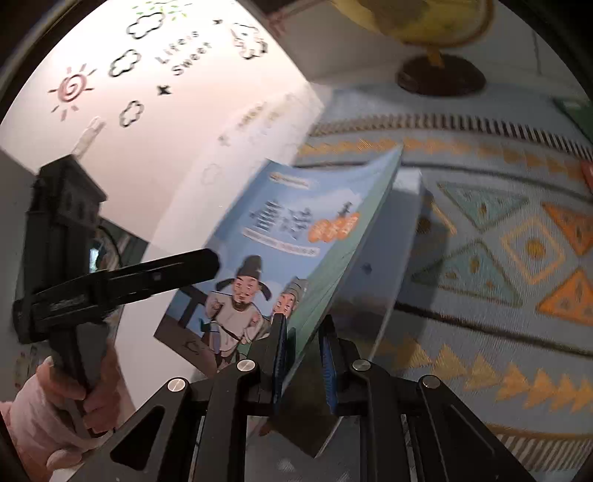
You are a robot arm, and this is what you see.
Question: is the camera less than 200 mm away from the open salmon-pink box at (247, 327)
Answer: no open salmon-pink box in this image

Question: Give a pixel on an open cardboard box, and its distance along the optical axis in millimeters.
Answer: not in this picture

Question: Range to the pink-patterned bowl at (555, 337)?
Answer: no pink-patterned bowl in view

Question: Where in the image can you see a patterned cloth?
Answer: (482, 260)

Question: Give me the depth of the spot at (145, 388).
Answer: 274 mm

Question: How far into the scene is the spot at (142, 217), counting from the camera?
Answer: 1064 mm

